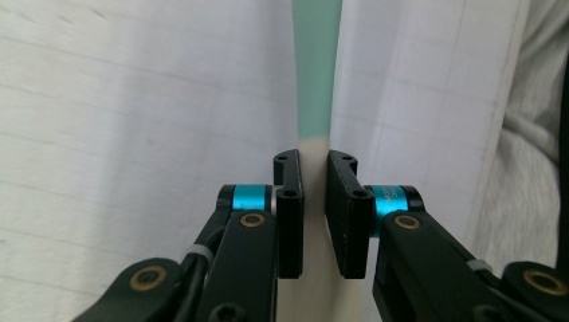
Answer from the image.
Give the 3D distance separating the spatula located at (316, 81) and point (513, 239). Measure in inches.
6.6 inches
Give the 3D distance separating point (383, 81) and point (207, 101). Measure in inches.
3.1 inches
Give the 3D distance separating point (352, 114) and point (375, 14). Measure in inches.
1.8 inches
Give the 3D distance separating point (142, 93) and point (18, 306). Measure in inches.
4.2 inches
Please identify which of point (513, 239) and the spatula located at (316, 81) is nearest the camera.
The spatula located at (316, 81)
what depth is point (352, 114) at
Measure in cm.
12.8 centimeters
